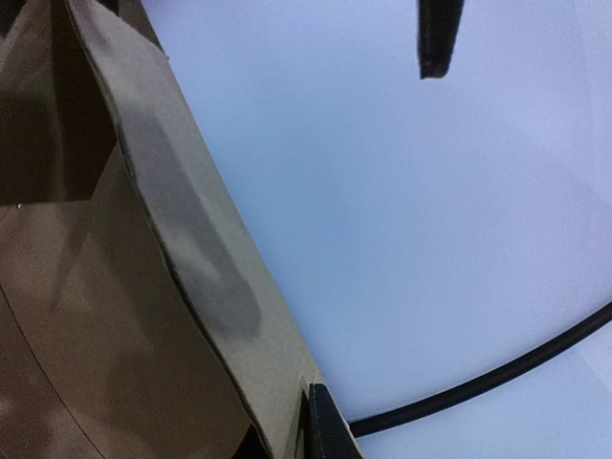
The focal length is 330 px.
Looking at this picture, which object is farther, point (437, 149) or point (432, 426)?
point (432, 426)

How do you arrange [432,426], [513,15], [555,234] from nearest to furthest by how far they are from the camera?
[513,15]
[555,234]
[432,426]

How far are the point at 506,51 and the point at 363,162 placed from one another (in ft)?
1.04

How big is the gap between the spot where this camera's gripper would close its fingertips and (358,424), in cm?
72.6

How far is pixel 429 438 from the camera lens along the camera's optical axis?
22.09 inches

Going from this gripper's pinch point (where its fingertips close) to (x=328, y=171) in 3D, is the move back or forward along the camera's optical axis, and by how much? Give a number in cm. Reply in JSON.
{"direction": "forward", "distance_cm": 41.8}

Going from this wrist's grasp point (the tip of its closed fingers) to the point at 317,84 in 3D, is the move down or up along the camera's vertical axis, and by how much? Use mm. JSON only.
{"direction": "up", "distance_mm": 275}

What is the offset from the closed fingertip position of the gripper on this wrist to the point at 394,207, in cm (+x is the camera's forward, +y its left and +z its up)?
(42.2, -15.7, 8.9)

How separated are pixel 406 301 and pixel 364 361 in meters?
0.16

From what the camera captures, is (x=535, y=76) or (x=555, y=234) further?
(x=555, y=234)

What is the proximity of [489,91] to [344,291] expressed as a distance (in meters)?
0.42

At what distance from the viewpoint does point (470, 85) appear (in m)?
0.44

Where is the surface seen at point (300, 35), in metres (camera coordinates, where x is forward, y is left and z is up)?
(0.448, -0.005, 0.301)

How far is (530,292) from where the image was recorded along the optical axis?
0.53 meters

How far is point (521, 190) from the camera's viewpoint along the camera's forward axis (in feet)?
1.56

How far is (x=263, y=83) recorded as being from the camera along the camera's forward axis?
47.9 cm

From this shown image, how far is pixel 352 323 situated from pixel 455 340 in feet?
0.73

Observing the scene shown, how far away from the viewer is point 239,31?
454 millimetres

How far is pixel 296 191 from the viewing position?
1.731ft

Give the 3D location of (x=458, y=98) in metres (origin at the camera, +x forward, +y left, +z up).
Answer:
(0.447, -0.254, 0.207)

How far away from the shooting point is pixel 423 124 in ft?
1.54

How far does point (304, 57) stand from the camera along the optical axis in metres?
0.46

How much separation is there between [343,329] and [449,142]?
384mm

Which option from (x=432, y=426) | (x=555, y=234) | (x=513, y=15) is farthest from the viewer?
(x=432, y=426)

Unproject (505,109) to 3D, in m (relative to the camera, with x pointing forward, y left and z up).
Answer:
(0.440, -0.342, 0.198)

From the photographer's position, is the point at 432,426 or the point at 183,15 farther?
the point at 432,426

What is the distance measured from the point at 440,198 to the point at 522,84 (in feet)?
0.82
